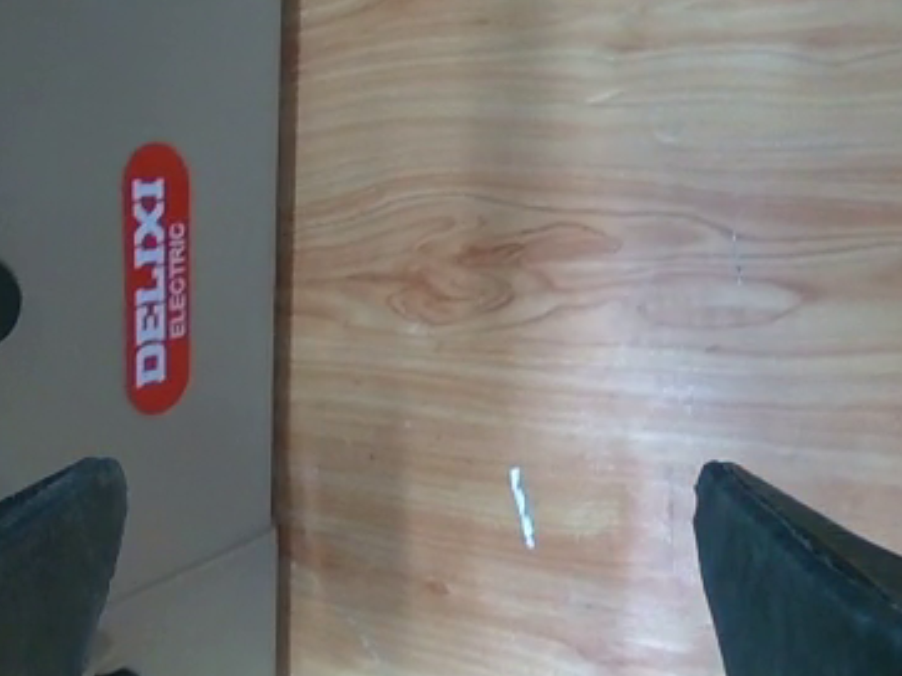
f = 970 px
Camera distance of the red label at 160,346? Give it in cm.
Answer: 28.6
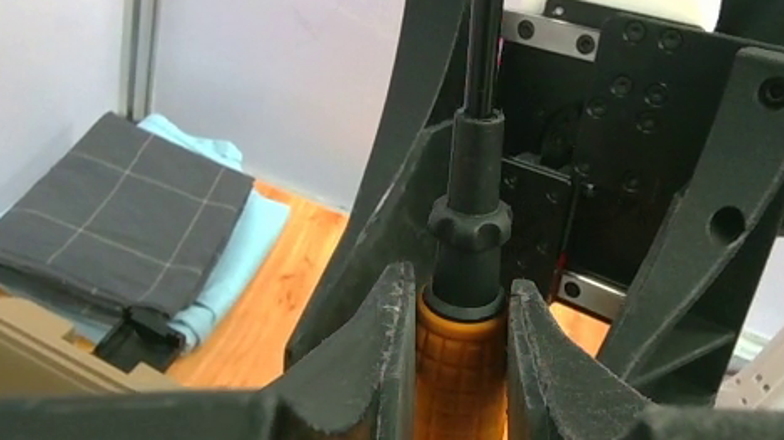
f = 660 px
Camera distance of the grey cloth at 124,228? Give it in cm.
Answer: 65.3
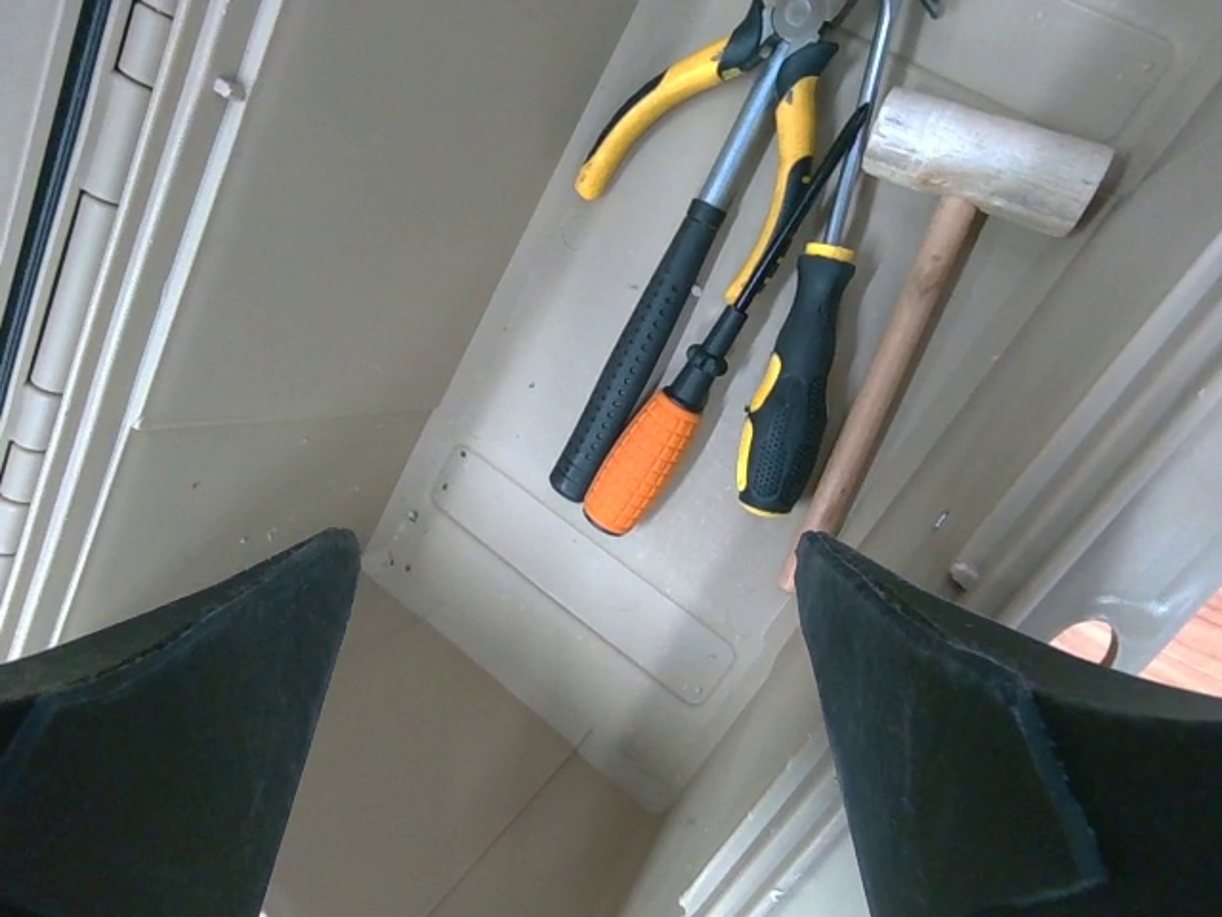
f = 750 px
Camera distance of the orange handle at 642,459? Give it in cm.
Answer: 30.0
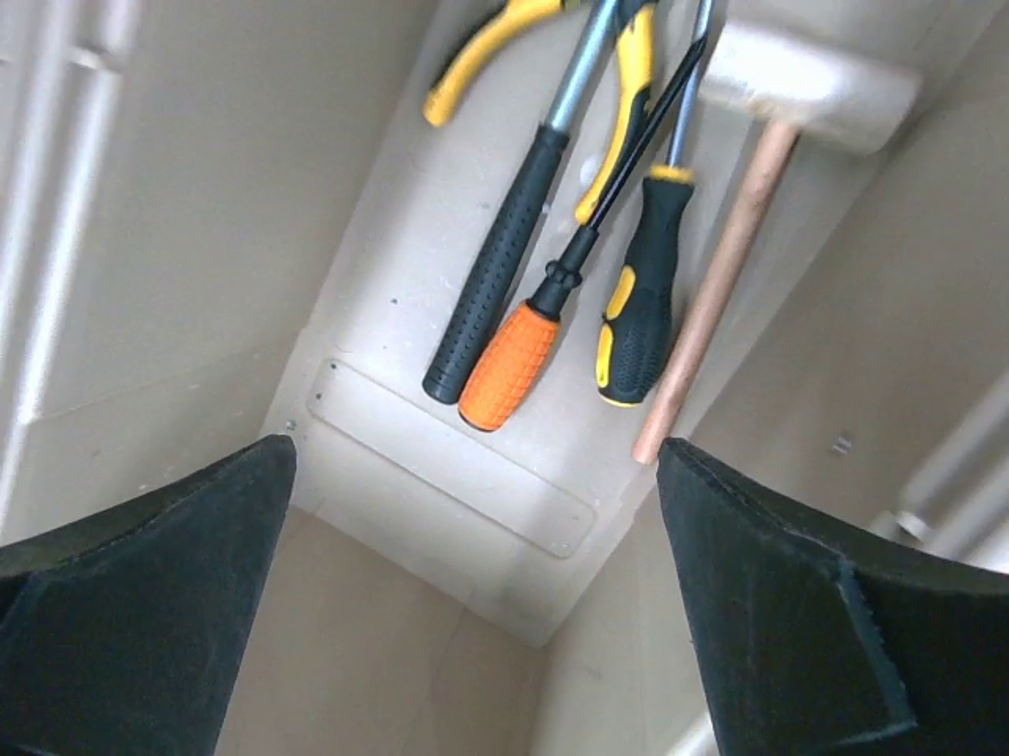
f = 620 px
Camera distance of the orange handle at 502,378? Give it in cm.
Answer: 28.0
